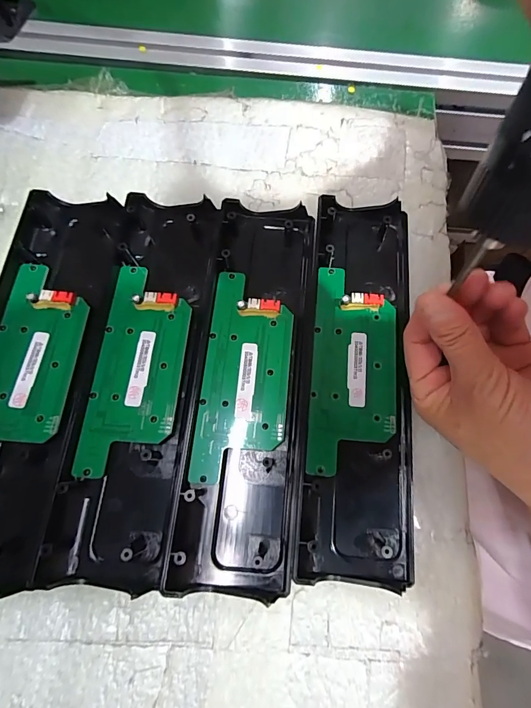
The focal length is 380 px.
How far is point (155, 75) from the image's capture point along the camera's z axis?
342mm

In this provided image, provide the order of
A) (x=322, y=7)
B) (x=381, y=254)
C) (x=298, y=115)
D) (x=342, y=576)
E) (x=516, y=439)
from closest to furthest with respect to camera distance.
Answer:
(x=516, y=439), (x=342, y=576), (x=381, y=254), (x=298, y=115), (x=322, y=7)

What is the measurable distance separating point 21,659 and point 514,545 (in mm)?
310

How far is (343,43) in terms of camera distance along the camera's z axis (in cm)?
44.3

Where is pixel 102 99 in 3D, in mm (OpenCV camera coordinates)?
(-139, -222, 328)

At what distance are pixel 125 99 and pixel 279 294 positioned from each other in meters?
0.23

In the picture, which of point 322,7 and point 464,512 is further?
point 322,7

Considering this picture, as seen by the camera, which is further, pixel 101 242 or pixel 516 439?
pixel 101 242

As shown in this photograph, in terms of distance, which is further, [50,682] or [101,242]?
[101,242]

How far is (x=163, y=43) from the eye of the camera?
0.35 m

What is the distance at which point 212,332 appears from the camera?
0.25 meters

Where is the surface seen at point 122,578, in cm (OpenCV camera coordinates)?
(-7.7, 12.2, 21.9)

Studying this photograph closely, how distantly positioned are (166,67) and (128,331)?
10.54 inches

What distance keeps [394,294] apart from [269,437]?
0.433 feet

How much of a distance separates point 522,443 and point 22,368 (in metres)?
0.28

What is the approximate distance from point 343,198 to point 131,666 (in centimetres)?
32.7

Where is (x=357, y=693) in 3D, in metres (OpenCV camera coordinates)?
(0.051, 0.179, 0.204)

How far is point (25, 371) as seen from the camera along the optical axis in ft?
0.82

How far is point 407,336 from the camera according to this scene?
20.1 centimetres

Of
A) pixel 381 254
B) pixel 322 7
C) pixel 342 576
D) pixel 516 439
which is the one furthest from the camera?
pixel 322 7

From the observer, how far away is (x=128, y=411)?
24.1 centimetres

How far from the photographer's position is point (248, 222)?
0.926 feet

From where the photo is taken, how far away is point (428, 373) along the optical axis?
19.9cm
